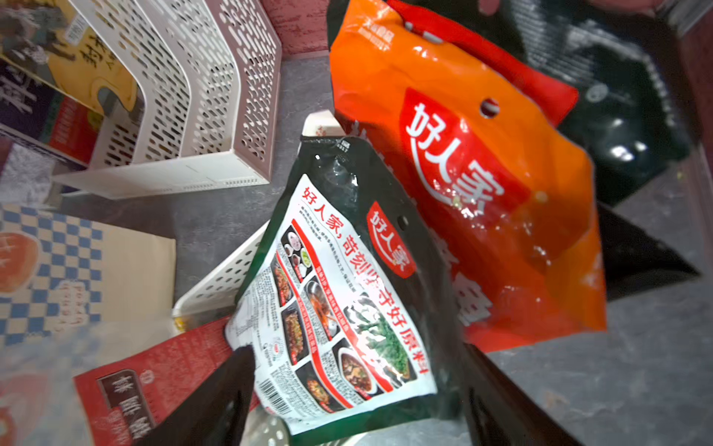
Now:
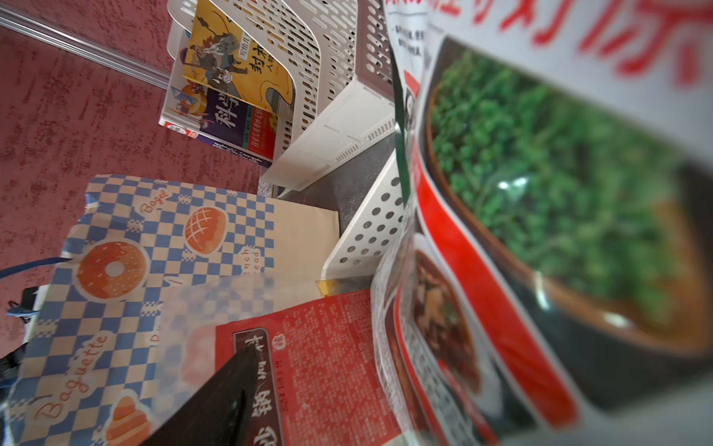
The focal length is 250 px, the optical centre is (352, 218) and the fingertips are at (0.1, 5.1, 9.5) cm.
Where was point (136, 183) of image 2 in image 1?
out of view
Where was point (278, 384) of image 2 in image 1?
[151, 410]
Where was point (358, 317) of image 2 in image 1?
[215, 343]
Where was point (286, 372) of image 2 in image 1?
[157, 399]
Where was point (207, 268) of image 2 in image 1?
[10, 311]
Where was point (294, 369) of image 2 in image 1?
[163, 395]
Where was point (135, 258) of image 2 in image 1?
out of view
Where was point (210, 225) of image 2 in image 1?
[15, 255]
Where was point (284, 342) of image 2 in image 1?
[151, 376]
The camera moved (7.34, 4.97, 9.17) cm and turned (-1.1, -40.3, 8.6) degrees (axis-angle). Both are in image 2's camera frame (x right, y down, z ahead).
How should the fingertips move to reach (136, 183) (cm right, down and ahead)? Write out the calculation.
Match in image 1: out of view, so can't triangulate
Depth by eye ~ 23.4 cm
Right of the camera ~ -20.3 cm
Down from the camera ~ -3.1 cm
From the fingertips = (right, down, depth) - fingertips = (-20.3, -3.1, 23.4) - (0.1, 5.1, 9.5) = (-20.4, -8.2, 13.9) cm
Would closing now pinch that exact spot? no
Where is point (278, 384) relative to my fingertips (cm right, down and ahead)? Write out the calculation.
Match in image 1: (151, 410)
Lens distortion: small
Corrected for the turn = (151, 410) rotated by (1.1, 40.3, -8.6) degrees = (382, 377)
Parallax in x = 382 - 278 = 104 px
Pixels from centre = 382 - 352 = 30 px
Depth = (focal length * move right - pixels from centre * move ahead) / parallax = (250 * 7.34 - 30 * 9.17) / 104 = (1835 - 275.1) / 104 = 1559.9 / 104 = 15.0 cm
Right of the camera ~ -4.4 cm
Down from the camera ~ 9.3 cm
From the fingertips = (right, down, depth) - fingertips = (-4.4, 9.3, 15.0) - (0.1, 5.1, 9.5) = (-4.5, 4.2, 5.5) cm
Would closing now pinch that exact spot? no
